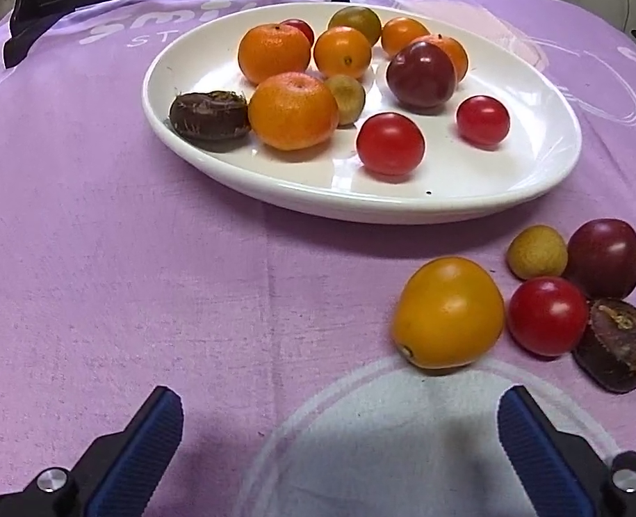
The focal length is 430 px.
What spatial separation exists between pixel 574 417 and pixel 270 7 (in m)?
0.33

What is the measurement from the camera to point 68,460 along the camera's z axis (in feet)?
0.39

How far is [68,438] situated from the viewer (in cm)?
12.3

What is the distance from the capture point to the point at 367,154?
19.1cm

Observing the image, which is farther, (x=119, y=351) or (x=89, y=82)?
(x=89, y=82)

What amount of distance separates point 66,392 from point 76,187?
0.12 meters

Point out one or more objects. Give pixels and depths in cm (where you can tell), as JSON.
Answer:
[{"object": "orange tomato", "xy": [447, 312], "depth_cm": 13.0}, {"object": "small yellow fruit", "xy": [537, 253], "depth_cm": 16.5}, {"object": "white oval plate", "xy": [485, 196]}, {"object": "red tomato", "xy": [548, 316], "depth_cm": 14.0}, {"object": "dark purple tomato", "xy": [605, 257], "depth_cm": 15.2}]

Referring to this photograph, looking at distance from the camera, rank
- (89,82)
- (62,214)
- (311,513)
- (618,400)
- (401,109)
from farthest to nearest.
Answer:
(89,82), (401,109), (62,214), (618,400), (311,513)

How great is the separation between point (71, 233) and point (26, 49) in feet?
1.10

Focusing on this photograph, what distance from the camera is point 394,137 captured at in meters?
0.18

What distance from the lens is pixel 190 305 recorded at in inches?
6.32

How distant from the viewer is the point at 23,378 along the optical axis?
0.440ft

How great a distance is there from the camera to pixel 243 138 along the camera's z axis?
21.5cm

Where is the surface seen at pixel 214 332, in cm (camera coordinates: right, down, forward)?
(-3.9, 2.7, 15.4)

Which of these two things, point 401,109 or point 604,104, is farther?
point 604,104

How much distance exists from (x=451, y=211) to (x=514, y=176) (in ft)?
0.28

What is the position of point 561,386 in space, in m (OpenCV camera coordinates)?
(0.095, 0.050, 0.143)

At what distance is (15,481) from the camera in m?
0.11
